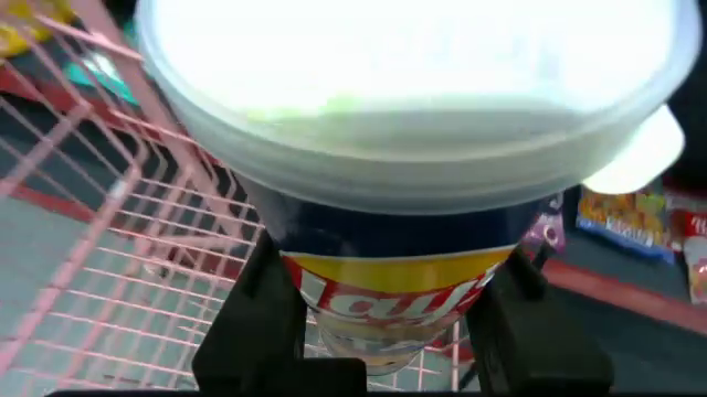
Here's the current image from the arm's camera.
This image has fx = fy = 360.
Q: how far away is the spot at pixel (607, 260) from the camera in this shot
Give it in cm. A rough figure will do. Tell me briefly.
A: 55 cm, roughly.
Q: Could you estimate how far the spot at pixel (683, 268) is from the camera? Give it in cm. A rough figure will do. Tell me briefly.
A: 56 cm or so.
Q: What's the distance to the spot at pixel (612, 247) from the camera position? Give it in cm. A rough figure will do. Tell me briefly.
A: Roughly 56 cm from the viewpoint.
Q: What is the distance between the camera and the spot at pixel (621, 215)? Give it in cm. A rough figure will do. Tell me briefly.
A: It's roughly 56 cm from the lens.
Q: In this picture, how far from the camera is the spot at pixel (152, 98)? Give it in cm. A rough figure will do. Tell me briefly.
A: Looks like 33 cm.
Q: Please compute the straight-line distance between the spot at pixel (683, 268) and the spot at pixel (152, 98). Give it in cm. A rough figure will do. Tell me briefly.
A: Roughly 76 cm in a straight line.
